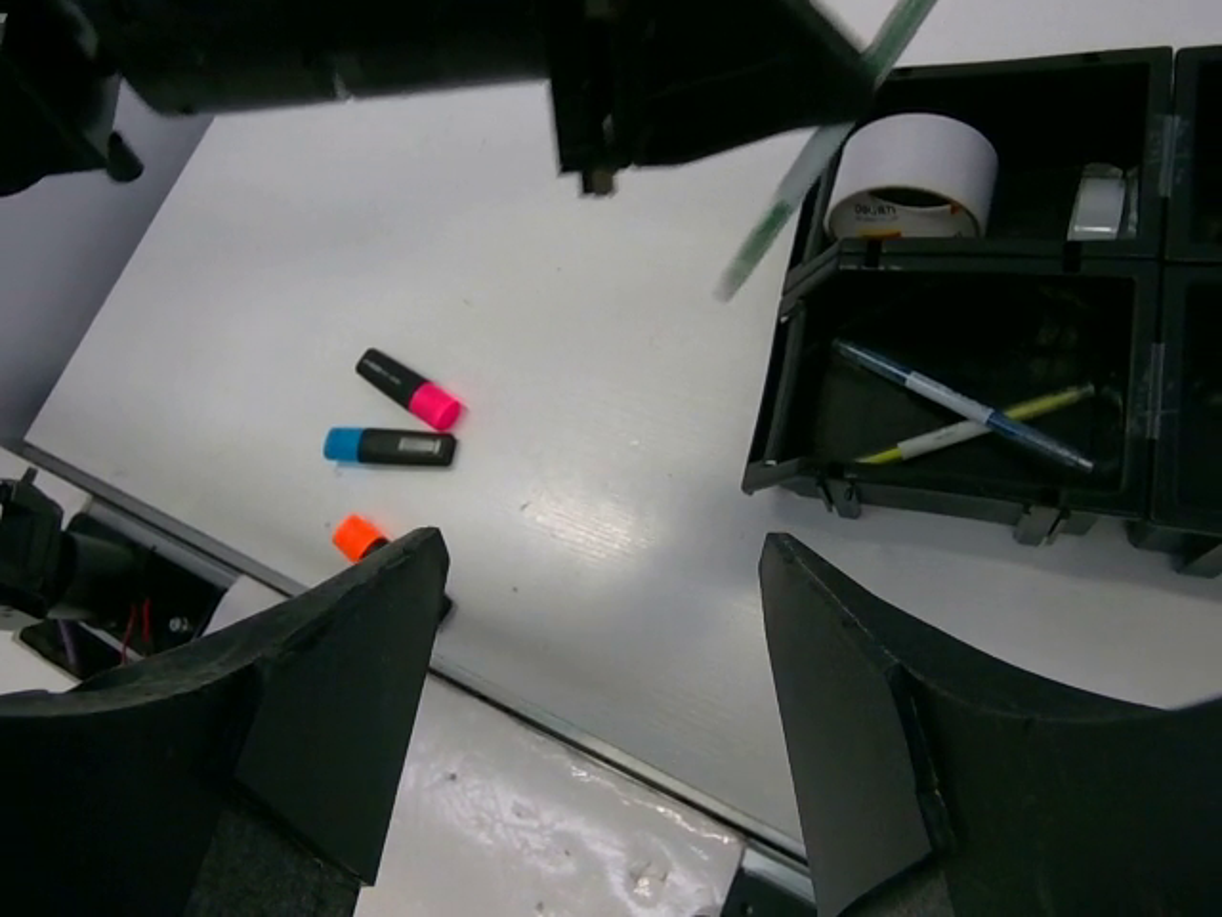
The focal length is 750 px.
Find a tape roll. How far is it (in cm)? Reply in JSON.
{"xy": [919, 172], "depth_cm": 37.8}
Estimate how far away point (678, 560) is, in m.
0.44
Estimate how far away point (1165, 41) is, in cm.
44.3
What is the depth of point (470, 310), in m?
0.56
